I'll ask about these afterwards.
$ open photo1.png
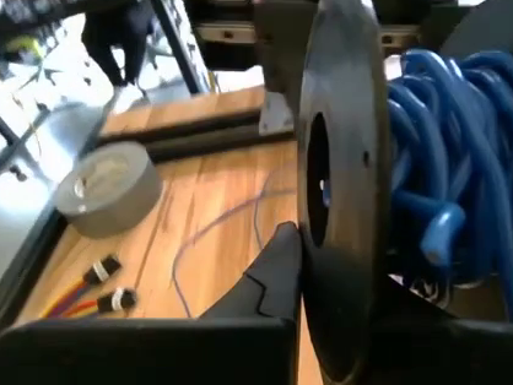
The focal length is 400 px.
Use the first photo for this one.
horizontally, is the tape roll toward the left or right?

left

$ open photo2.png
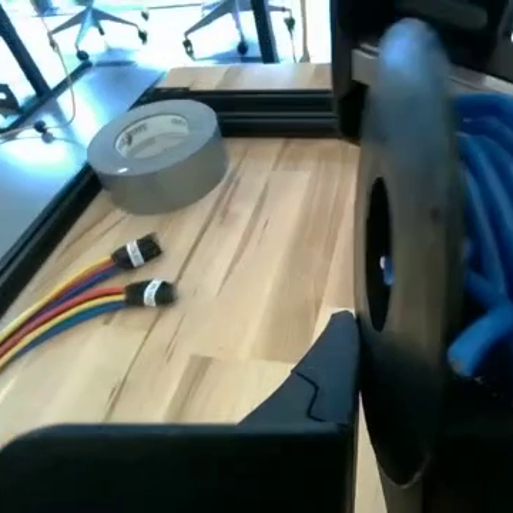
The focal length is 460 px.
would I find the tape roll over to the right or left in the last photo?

left

